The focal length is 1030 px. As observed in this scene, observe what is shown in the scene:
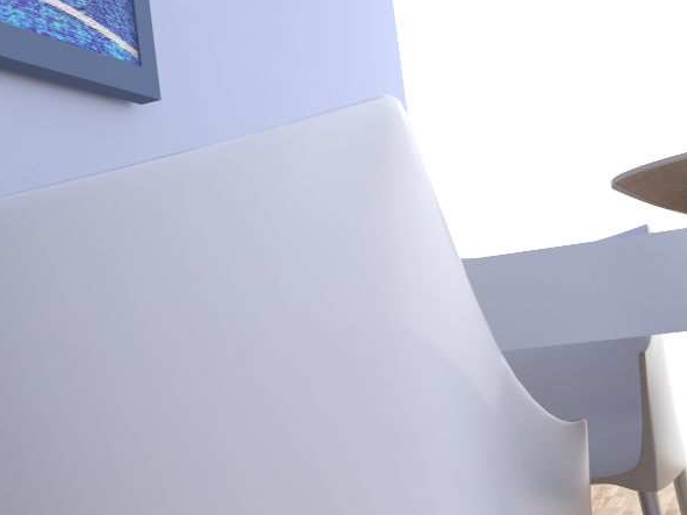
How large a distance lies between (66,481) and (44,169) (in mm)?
1432

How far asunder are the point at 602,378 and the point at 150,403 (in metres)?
1.50

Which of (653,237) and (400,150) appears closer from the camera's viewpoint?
(400,150)

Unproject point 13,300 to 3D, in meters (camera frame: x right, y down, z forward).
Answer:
(-0.17, 0.02, 0.52)

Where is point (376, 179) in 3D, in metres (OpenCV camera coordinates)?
(0.02, -0.04, 0.50)

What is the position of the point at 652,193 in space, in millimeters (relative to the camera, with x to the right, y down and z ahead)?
(321, -66, 1089)

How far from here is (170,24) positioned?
7.82ft

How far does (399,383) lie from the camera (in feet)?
1.69

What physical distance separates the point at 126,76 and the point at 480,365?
1.62 meters

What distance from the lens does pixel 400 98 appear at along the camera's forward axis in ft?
12.9

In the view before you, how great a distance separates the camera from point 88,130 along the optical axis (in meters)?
2.02

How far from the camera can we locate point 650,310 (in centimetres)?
69

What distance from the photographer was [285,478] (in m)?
0.51

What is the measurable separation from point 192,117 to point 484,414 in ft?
6.41

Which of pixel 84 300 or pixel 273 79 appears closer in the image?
pixel 84 300

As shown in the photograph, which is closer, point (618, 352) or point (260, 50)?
point (618, 352)

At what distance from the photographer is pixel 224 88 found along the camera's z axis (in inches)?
102

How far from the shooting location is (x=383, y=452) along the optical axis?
515 millimetres

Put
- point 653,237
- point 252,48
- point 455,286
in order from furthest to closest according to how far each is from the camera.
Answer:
point 252,48 > point 653,237 > point 455,286

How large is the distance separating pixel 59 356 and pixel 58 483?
0.23ft

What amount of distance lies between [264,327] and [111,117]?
1.69 m

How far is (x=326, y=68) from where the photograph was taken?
3257 mm

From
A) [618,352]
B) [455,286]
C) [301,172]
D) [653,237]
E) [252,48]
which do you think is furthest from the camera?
[252,48]
